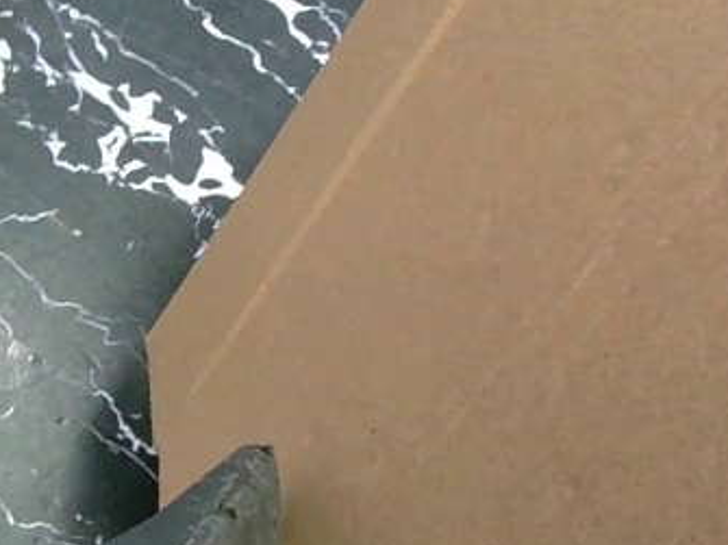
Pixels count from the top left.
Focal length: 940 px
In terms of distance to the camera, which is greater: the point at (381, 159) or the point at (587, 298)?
the point at (381, 159)
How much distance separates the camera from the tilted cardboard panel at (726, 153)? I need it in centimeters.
roughly 9.2 cm
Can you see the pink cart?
nope
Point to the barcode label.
no barcode label in view
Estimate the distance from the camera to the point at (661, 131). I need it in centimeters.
roughly 10.2 cm
